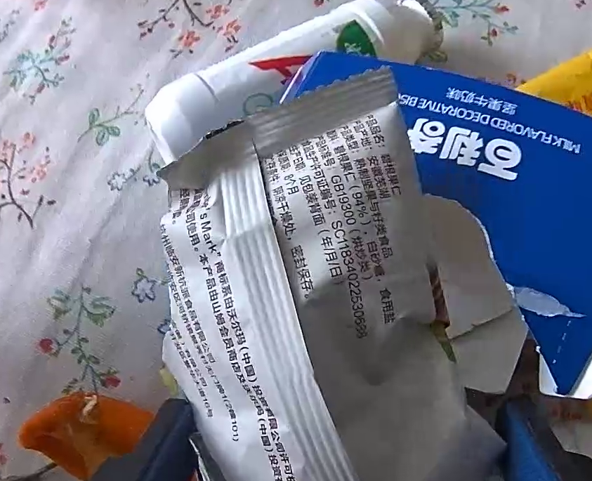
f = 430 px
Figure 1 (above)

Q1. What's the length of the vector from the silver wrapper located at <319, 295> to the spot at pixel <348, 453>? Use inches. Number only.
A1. 1.2

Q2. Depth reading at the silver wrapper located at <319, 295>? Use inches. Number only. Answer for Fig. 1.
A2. 3.3

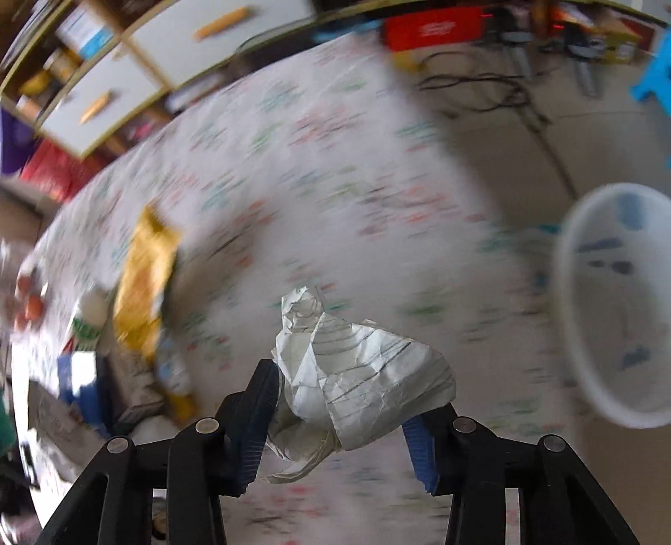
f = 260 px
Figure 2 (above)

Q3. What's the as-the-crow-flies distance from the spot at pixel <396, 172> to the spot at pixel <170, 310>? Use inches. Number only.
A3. 8.1

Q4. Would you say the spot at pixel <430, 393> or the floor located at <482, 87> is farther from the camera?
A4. floor located at <482, 87>

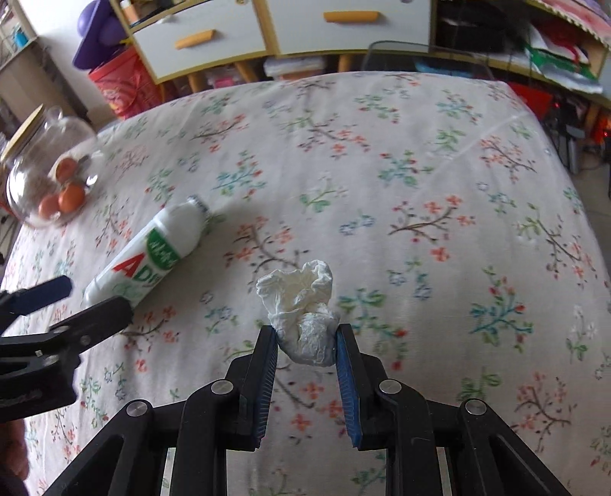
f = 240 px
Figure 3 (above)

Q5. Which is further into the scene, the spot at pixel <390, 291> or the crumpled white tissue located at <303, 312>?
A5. spot at pixel <390, 291>

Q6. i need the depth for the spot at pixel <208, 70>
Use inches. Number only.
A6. 24.4

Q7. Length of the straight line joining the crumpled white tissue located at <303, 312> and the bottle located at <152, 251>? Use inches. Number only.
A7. 4.4

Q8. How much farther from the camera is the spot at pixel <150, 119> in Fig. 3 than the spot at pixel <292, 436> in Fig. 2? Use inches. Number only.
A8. 8.1

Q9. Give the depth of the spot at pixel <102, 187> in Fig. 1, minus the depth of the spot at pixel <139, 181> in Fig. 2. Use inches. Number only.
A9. -2.7

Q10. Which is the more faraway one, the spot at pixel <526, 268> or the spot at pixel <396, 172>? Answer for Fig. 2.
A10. spot at pixel <396, 172>

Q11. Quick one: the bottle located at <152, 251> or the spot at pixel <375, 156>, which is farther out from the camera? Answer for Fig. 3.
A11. spot at pixel <375, 156>

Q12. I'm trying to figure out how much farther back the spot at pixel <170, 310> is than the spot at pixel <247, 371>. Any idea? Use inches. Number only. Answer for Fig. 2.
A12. 1.3

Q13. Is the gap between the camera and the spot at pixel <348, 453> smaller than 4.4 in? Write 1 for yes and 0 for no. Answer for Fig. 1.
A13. 1

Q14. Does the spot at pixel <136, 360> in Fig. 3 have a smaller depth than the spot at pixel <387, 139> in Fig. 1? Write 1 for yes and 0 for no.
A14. 0

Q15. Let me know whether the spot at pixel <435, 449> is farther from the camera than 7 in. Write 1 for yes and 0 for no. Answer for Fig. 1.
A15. 0

